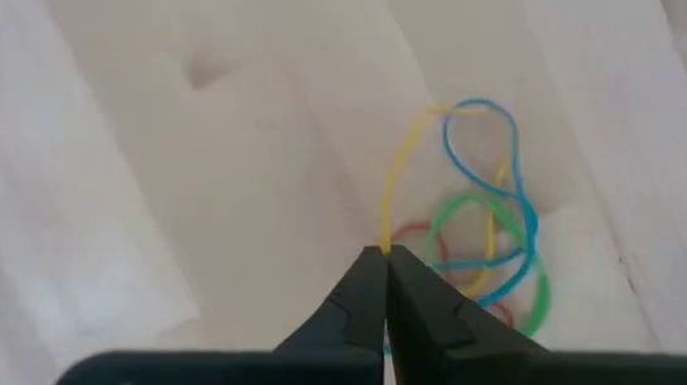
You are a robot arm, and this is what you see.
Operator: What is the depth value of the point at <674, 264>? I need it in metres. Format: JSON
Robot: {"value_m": 0.172}
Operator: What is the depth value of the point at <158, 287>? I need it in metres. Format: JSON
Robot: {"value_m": 0.204}
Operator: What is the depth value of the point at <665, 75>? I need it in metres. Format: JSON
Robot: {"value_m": 0.162}
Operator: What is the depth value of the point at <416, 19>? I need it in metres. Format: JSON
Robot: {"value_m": 0.171}
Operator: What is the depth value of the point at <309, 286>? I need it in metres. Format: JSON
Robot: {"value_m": 0.194}
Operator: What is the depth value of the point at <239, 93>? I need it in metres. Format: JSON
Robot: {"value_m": 0.184}
